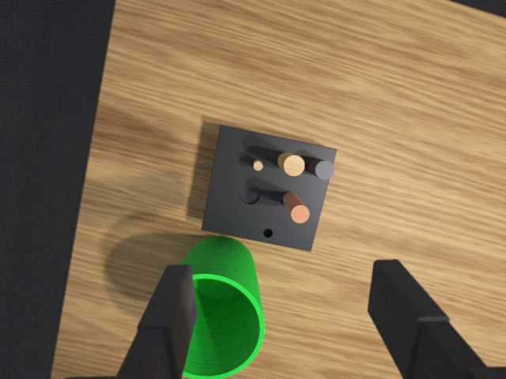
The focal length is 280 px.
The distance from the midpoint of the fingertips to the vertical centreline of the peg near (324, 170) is 57 mm.
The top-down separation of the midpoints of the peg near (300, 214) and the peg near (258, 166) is 43 mm.
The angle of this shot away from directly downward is 10°.
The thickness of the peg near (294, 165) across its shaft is 15 mm.
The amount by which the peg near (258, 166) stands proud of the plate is 21 mm.
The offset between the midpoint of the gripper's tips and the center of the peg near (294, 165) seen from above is 44 mm.
